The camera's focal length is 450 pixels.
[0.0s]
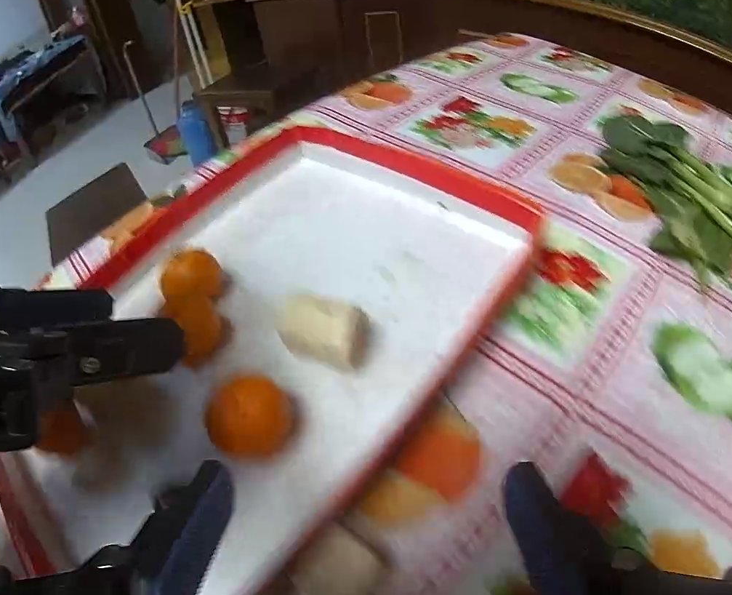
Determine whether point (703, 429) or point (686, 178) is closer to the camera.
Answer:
point (703, 429)
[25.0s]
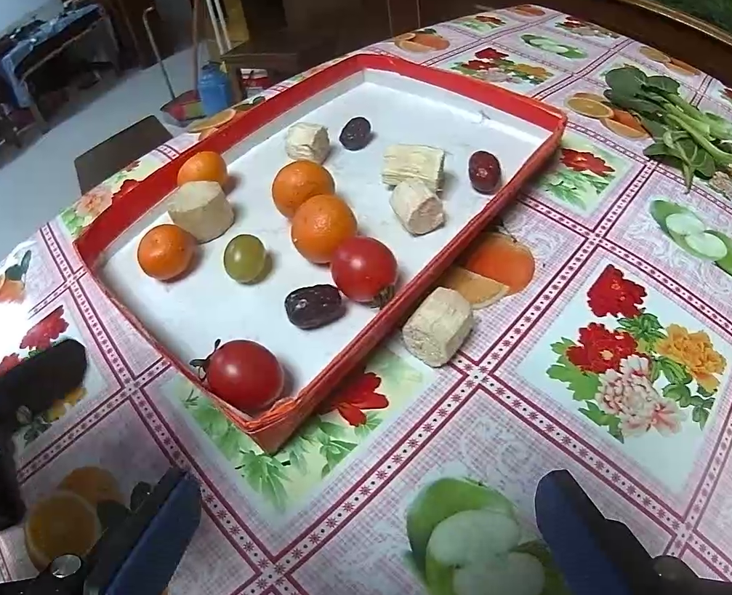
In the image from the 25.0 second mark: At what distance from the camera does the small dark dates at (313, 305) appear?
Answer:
~20.9 centimeters
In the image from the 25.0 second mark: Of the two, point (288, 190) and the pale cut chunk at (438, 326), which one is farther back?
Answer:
point (288, 190)
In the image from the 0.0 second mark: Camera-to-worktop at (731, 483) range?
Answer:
~14.0 centimeters
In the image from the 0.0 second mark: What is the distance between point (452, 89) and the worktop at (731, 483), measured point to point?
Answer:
~39.9 centimeters
